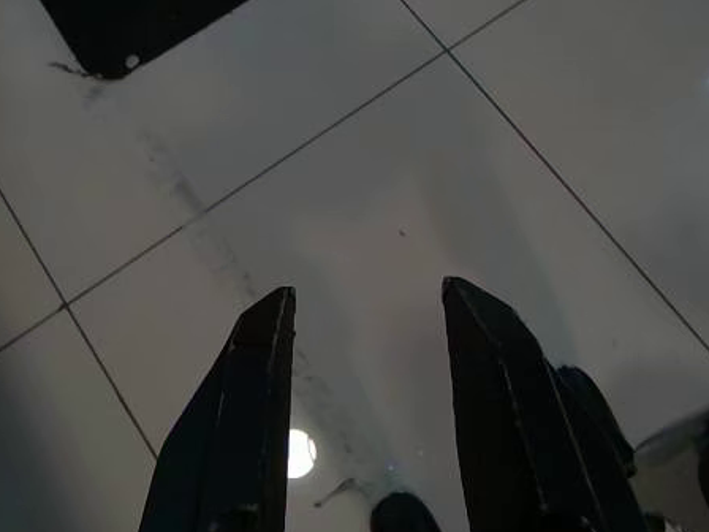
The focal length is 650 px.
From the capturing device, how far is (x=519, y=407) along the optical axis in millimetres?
80

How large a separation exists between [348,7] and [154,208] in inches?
13.94

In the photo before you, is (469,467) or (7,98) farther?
(7,98)

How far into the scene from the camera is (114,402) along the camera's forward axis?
2.282 feet

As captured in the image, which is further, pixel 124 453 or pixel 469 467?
pixel 124 453

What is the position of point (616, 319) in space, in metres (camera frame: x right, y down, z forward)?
(0.280, 0.056, 0.721)

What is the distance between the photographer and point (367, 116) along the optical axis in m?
0.78

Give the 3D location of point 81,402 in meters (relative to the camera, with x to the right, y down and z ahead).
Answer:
(-0.296, 0.148, 0.696)

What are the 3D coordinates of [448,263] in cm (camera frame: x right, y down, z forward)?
(10.4, -0.3, 73.3)

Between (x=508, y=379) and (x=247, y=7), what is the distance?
0.82 metres

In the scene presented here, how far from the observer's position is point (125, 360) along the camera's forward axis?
70.6 centimetres

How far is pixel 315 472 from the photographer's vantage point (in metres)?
0.68

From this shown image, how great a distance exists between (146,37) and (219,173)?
0.22m

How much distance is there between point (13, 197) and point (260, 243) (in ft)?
1.02

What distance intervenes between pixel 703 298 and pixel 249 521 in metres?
0.77

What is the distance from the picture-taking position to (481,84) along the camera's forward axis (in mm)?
791

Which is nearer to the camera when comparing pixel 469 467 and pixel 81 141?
pixel 469 467

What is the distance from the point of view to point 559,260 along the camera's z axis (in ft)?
2.41

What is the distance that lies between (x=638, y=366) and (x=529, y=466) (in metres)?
0.70

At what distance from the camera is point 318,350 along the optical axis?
2.319 ft

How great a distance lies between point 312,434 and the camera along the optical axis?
687 millimetres
